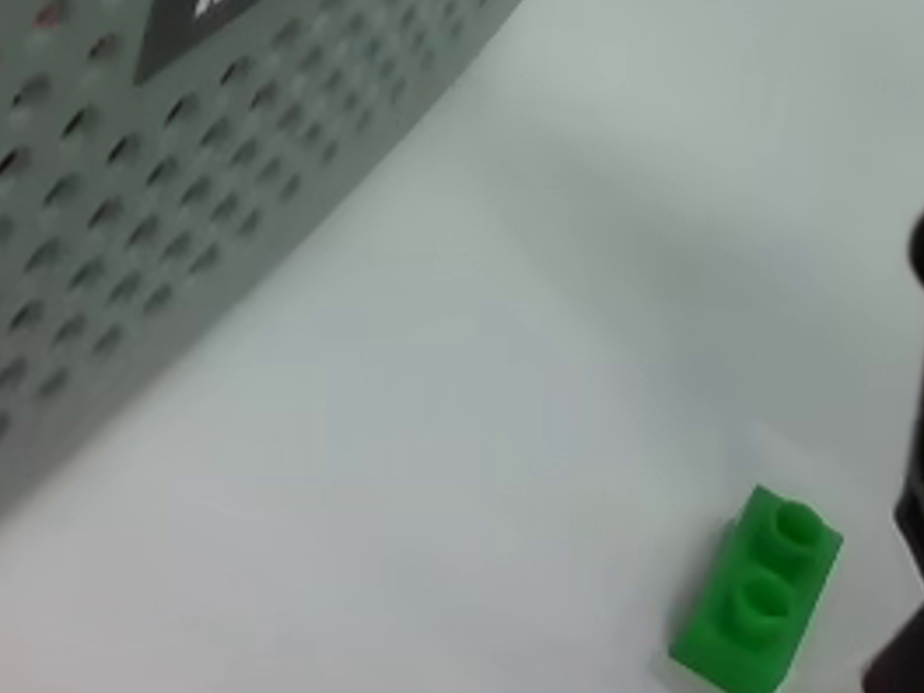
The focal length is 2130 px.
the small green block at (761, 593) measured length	31 mm
